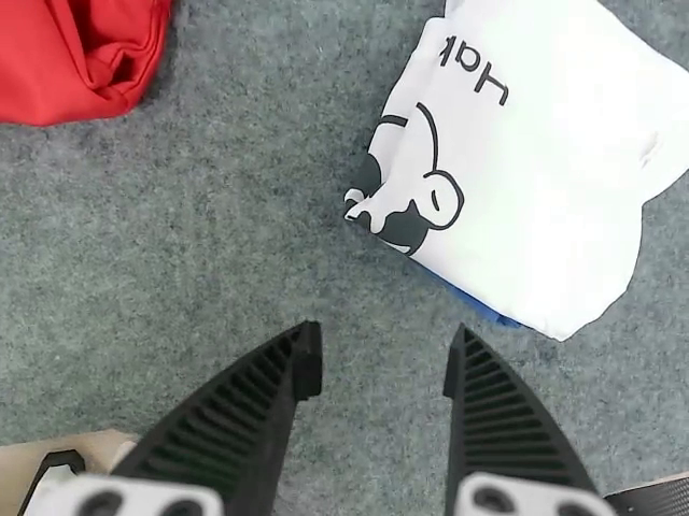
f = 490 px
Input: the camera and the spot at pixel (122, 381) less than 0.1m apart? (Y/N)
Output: N
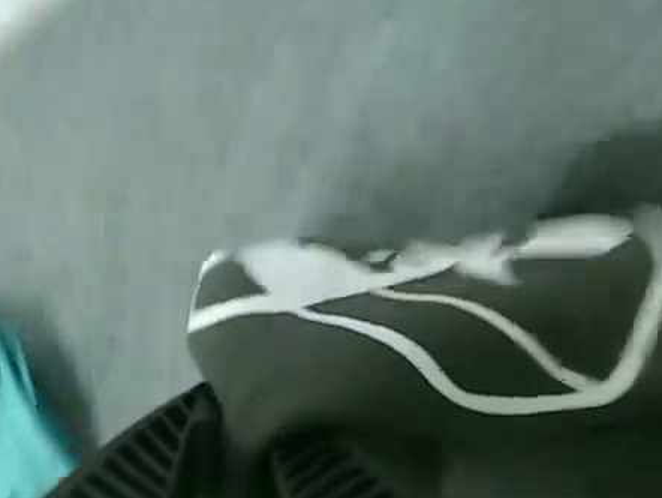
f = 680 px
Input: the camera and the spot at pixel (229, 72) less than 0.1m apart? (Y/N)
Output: N
